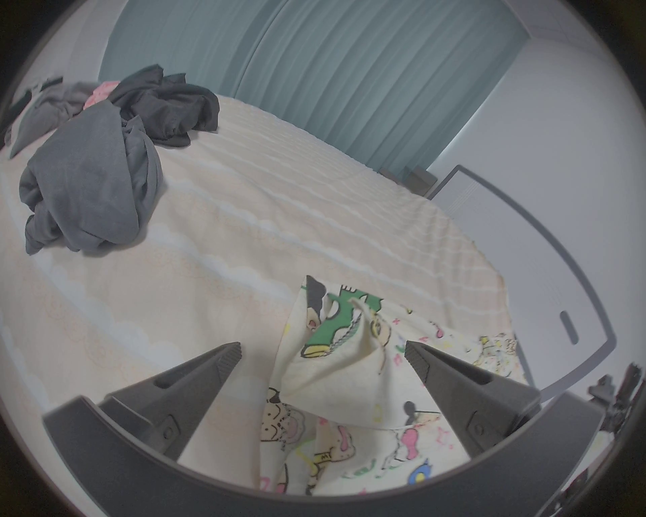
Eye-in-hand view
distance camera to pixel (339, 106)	1022 millimeters
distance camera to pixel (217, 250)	136 millimeters
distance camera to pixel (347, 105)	1016 millimeters
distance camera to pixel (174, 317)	87 millimeters
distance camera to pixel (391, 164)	1414 millimeters
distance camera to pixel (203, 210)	154 millimeters
